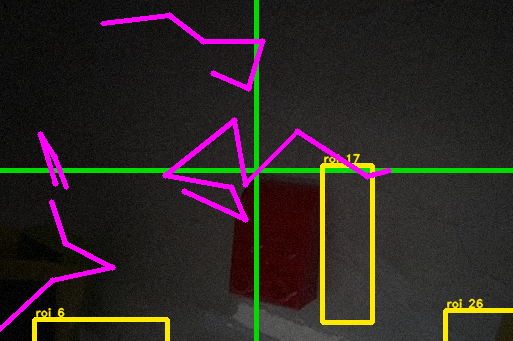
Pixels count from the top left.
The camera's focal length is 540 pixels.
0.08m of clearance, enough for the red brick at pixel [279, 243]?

Yes.

